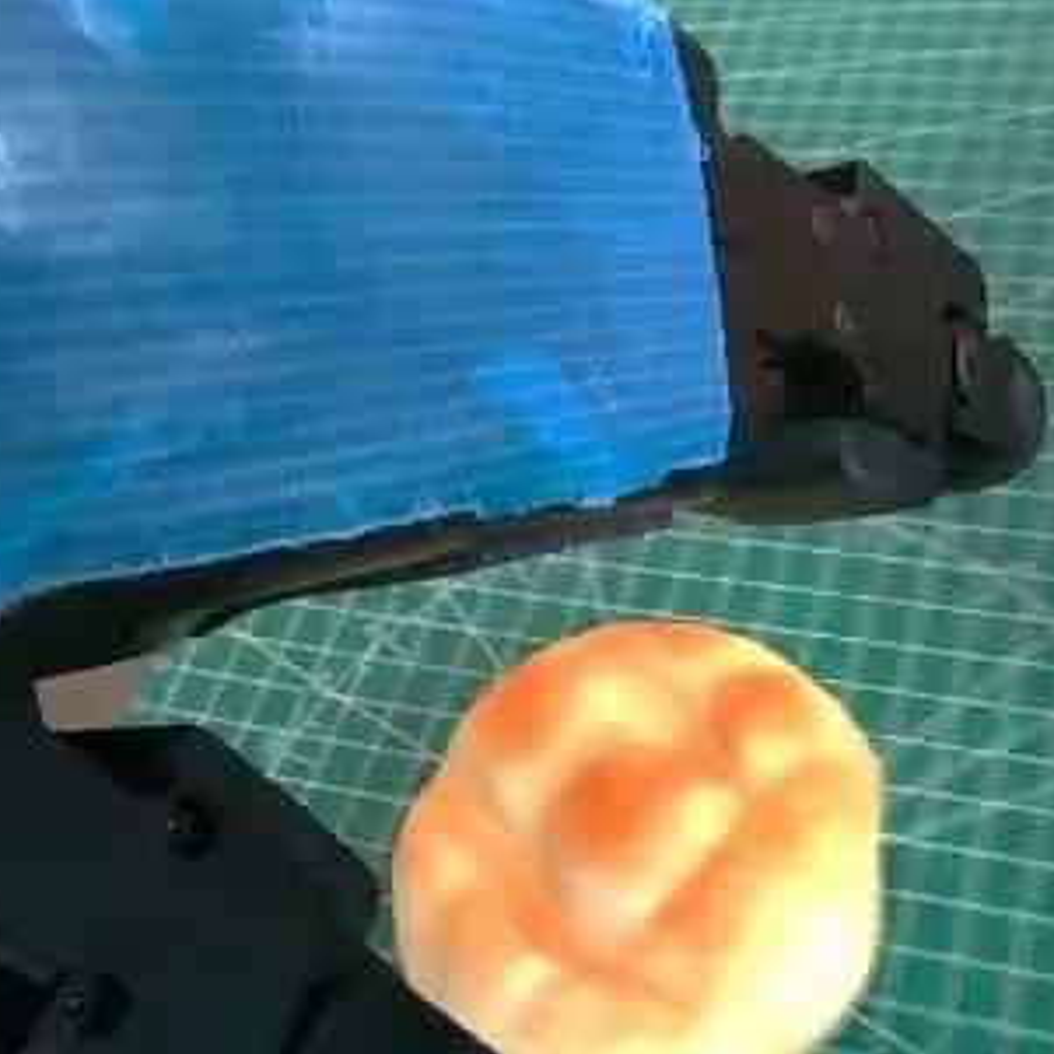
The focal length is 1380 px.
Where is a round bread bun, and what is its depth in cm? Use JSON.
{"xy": [632, 852], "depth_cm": 19.4}
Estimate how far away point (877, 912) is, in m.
0.213
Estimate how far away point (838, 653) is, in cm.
25.6
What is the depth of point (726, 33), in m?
0.356
